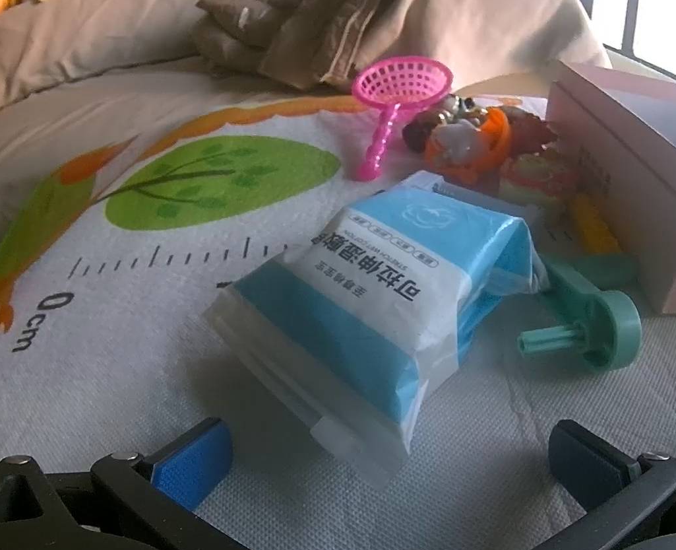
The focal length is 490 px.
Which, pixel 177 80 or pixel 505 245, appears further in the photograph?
pixel 177 80

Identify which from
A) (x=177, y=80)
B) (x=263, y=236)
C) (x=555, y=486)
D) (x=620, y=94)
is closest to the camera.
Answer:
(x=555, y=486)

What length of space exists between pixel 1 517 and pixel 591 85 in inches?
12.34

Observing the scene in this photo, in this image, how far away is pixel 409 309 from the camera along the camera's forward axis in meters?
0.140

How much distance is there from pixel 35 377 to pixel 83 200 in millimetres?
362

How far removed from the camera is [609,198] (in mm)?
230

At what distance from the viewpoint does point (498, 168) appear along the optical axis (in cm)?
27.3

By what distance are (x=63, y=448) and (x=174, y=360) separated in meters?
0.056

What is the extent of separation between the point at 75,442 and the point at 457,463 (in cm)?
13.1

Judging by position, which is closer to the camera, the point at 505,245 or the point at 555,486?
the point at 555,486

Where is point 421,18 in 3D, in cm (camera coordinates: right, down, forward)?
(10.4, -34.8, 59.6)

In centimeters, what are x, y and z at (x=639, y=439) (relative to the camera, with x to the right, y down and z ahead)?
(10.2, 5.5, 13.8)

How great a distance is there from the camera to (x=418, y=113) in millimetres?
339

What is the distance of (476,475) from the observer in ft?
0.447

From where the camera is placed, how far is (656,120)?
0.326m

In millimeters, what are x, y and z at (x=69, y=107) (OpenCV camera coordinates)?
(-535, -334, 830)

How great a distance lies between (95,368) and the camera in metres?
0.179

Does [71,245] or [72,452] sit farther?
[71,245]

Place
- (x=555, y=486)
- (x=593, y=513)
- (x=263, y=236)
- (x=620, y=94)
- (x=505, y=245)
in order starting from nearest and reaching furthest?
1. (x=593, y=513)
2. (x=555, y=486)
3. (x=505, y=245)
4. (x=263, y=236)
5. (x=620, y=94)

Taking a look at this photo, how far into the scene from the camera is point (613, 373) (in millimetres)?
164

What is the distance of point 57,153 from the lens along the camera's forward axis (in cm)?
65.8

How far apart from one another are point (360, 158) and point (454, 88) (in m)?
0.392

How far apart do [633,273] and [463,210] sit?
9.5 centimetres
